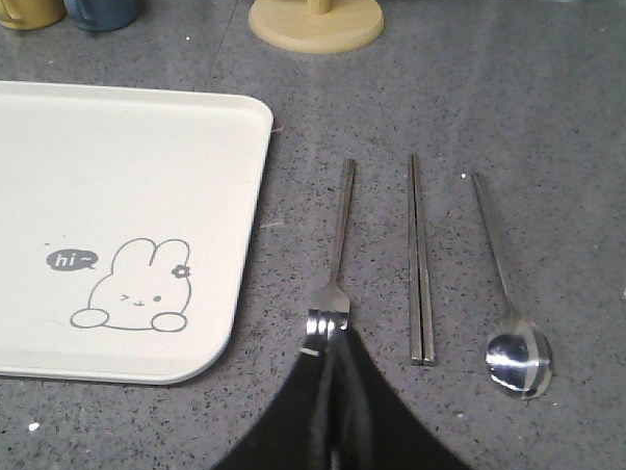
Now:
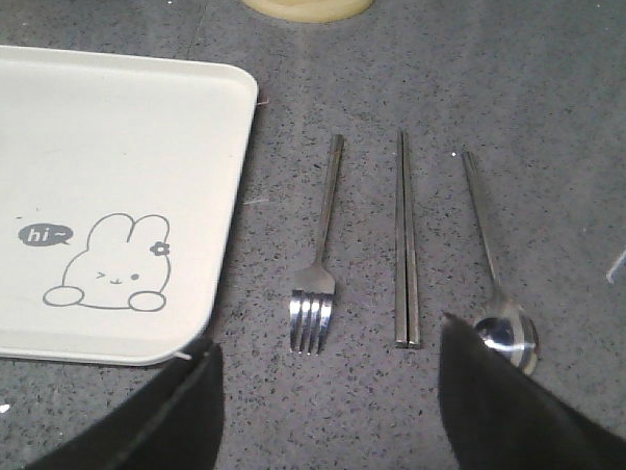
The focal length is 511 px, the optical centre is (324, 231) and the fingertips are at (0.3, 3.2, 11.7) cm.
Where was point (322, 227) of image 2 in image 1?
[337, 248]
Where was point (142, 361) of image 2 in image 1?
[165, 380]
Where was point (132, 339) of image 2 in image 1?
[155, 359]
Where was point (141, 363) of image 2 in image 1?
[164, 382]
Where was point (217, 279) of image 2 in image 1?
[236, 300]
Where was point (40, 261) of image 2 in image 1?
[66, 285]
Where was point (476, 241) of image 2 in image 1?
[488, 260]
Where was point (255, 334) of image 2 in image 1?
[273, 352]
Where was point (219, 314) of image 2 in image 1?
[239, 334]
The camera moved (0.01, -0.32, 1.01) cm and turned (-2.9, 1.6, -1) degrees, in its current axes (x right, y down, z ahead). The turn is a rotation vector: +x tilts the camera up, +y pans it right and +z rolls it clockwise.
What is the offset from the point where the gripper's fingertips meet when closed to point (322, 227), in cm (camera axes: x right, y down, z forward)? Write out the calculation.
Match in image 1: (337, 248)
Lens distortion: small
Corrected for the turn = (337, 248) rotated by (2.9, -1.6, 1) degrees = (323, 222)
Parallax in y = 222 − 227 = -5 px, too small to triangulate
Estimated depth ≈ 33.7 cm
Right of the camera = (x − centre x) × depth ÷ focal length = (322 − 324) × 33.7 ÷ 511 = -0.1 cm
Down from the camera = (y − centre y) × depth ÷ focal length = (227 − 231) × 33.7 ÷ 511 = -0.3 cm
From the fingertips = (right, down, depth) − fingertips = (-0.1, -0.3, 33.7) − (0.3, 3.2, 11.7) = (-0.4, -3.5, 22.0) cm
If I closed now, would that point be between the fingertips? no
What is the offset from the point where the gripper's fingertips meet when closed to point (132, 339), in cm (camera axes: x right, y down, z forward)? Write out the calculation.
Match in image 1: (155, 359)
Lens distortion: small
Corrected for the turn = (155, 359) rotated by (2.9, -1.6, 1) degrees = (139, 330)
Parallax in y = 330 − 339 = -9 px, too small to triangulate
Estimated depth ≈ 27.8 cm
Right of the camera = (x − centre x) × depth ÷ focal length = (132 − 324) × 27.8 ÷ 511 = -10.4 cm
Down from the camera = (y − centre y) × depth ÷ focal length = (339 − 231) × 27.8 ÷ 511 = 5.9 cm
From the fingertips = (right, down, depth) − fingertips = (-10.4, 5.9, 27.8) − (0.3, 3.2, 11.7) = (-10.7, 2.7, 16.1) cm
If I closed now, would that point be between the fingertips? no
